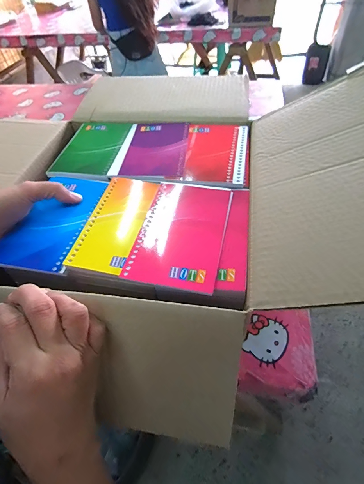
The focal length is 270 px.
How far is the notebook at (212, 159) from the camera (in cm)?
35.0
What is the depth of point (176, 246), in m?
0.264
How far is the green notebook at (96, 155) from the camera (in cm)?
37.9
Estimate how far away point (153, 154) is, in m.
0.366
